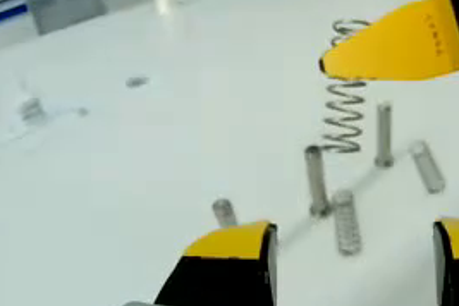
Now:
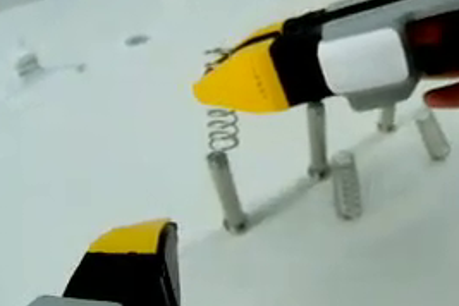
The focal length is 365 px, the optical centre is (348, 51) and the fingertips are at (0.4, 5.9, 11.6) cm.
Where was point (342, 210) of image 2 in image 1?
[343, 246]
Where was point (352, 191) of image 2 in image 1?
[352, 228]
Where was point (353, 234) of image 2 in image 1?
[355, 268]
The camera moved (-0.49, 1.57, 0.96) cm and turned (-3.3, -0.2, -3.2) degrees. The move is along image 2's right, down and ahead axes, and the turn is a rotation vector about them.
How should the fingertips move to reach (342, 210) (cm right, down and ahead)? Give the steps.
Same point in image 1: (343, 246)
Lens distortion: too large to triangulate
Depth ≈ 21.1 cm
Right of the camera ≈ -0.3 cm
Down from the camera ≈ 9.8 cm
Offset = (right, down, depth) - fingertips = (-0.3, 9.8, 21.1) - (0.4, 5.9, 11.6) = (-0.7, 3.9, 9.5) cm
Between the fingers? no
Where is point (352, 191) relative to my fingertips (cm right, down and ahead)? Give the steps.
Same point in image 1: (352, 228)
Lens distortion: too large to triangulate
Depth ≈ 22.5 cm
Right of the camera ≈ 0.3 cm
Down from the camera ≈ 9.1 cm
Offset = (right, down, depth) - fingertips = (0.3, 9.1, 22.5) - (0.4, 5.9, 11.6) = (-0.1, 3.2, 10.9) cm
Between the fingers? no
